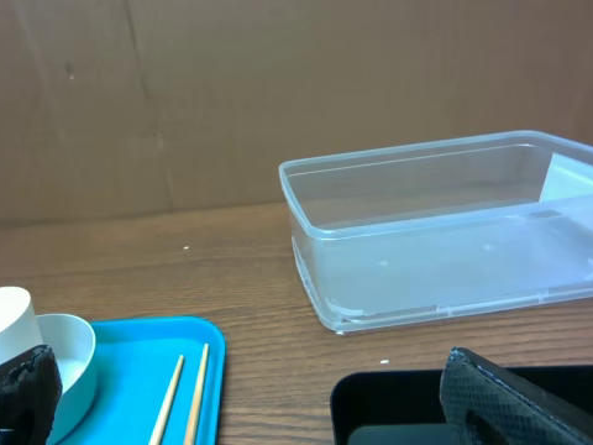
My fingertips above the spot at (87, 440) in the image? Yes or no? yes
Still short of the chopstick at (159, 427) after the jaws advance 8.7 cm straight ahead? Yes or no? yes
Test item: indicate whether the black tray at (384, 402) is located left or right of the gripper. right
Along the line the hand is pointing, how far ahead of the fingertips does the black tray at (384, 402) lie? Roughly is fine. 12 cm
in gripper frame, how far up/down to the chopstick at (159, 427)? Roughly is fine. down: 18 cm
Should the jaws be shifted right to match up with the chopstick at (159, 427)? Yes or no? no
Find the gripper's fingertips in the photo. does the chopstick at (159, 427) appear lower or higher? lower
